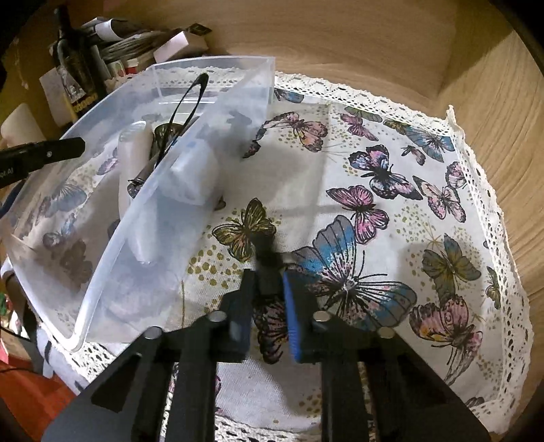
real distance point (339,312) to the bin near (143,204) (centimetres): 11.9
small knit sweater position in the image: Small knit sweater not visible
more distant of point (205,346) / point (192,272): point (192,272)
measured distance point (238,394) to point (160,107) (centimetres): 33.1
pixel of the cloth: (374,204)
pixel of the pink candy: No pink candy in this image
